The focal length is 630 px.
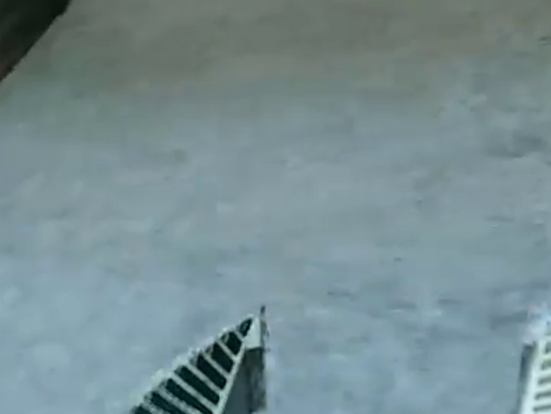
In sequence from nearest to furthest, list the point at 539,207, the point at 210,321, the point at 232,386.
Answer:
the point at 232,386 < the point at 539,207 < the point at 210,321

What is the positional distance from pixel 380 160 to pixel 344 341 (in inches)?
4.01

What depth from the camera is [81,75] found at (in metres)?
0.49

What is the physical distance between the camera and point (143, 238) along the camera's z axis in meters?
0.34

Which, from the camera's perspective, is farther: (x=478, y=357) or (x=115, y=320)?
(x=115, y=320)

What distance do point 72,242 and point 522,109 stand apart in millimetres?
252

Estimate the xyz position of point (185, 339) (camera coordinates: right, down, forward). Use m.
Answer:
(-0.042, 0.061, 0.287)

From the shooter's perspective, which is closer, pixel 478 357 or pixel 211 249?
pixel 478 357

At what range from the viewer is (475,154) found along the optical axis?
29.6 cm

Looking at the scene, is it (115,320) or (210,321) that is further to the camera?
(115,320)

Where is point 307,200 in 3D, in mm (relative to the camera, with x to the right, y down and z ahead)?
(16, -3, 316)

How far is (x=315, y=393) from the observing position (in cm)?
24.6

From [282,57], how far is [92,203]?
15.1cm

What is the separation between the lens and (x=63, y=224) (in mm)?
376

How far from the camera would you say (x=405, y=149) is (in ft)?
1.03

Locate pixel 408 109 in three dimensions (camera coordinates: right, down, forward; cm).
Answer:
(7.1, -5.2, 33.3)

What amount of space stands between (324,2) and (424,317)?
0.26 m

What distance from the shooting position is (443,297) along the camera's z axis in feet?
0.83

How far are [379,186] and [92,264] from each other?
0.16 meters

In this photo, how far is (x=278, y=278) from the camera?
291 millimetres

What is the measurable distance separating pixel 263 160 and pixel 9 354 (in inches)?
6.59

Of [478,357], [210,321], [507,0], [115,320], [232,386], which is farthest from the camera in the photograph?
[507,0]

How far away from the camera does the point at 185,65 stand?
1.447ft
